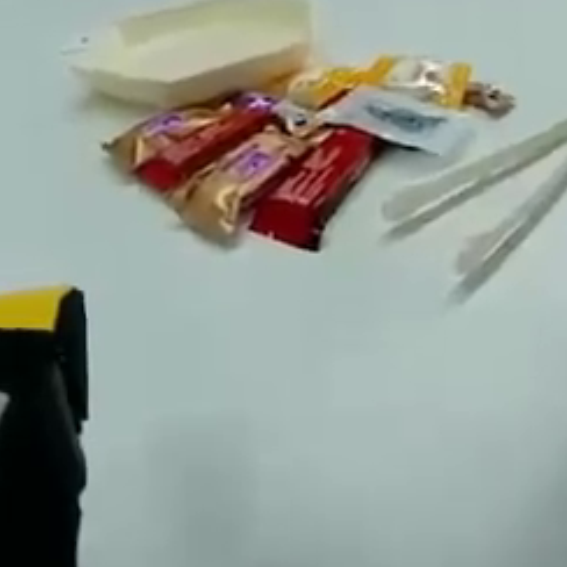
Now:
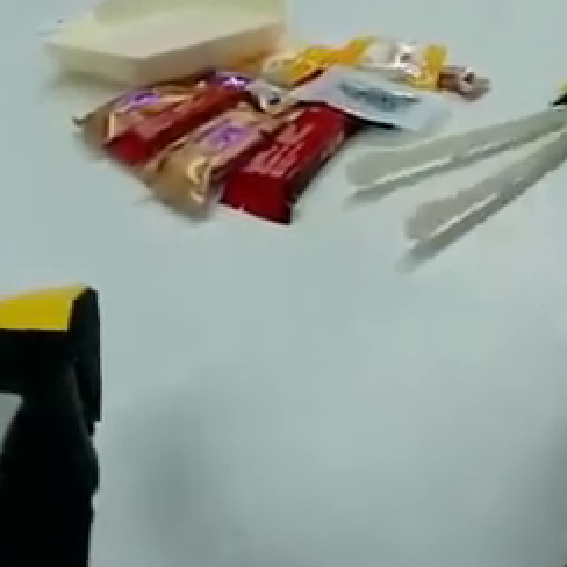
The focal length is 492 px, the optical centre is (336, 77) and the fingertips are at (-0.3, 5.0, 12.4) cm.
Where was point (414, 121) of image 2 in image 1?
[441, 144]
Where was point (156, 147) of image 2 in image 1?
[185, 173]
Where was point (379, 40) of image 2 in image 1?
[405, 59]
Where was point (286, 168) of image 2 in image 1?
[315, 195]
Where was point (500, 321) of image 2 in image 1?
[524, 343]
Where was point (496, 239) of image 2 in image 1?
[521, 261]
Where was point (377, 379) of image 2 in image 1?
[404, 406]
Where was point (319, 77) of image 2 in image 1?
[345, 98]
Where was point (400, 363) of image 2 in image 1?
[427, 389]
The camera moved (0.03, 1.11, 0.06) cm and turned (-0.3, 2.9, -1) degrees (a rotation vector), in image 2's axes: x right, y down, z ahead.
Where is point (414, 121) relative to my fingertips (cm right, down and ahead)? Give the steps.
In image 1: (441, 144)
Lens distortion: small
Without the rotation = (441, 144) rotated by (0.3, -2.9, 1) degrees = (414, 142)
Disparity in y = 142 - 121 = 21 px
Pixels from centre = 142 - 77 = 65 px
Depth = (focal length * move down - pixels from centre * move ahead) / disparity = (492 * 1.11 - 65 * 0.06) / 21 = (546.12 - 3.9) / 21 = 542.22 / 21 = 25.8 cm
Right of the camera = (x - centre x) * depth / focal length = (414 - 336) * 25.8 / 492 = 4.1 cm
Down from the camera = (y - centre y) * depth / focal length = (121 - 77) * 25.8 / 492 = 2.3 cm
From the fingertips = (right, down, depth) - fingertips = (4.1, 2.3, 25.8) - (-0.3, 5.0, 12.4) = (4.4, -2.7, 13.4) cm
Between the fingers? no
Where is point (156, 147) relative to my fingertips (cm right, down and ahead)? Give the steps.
In image 1: (185, 173)
Lens distortion: small
Without the rotation = (185, 173) rotated by (0.3, -2.9, 1) degrees = (156, 169)
Disparity in y = 169 - 147 = 22 px
Pixels from centre = 169 - 77 = 92 px
Depth = (focal length * move down - pixels from centre * move ahead) / disparity = (492 * 1.11 - 92 * 0.06) / 22 = (546.12 - 5.52) / 22 = 540.6 / 22 = 24.6 cm
Right of the camera ~ -9.5 cm
Down from the camera ~ 3.7 cm
From the fingertips = (right, down, depth) - fingertips = (-9.5, 3.7, 24.6) - (-0.3, 5.0, 12.4) = (-9.2, -1.3, 12.2) cm
Between the fingers? no
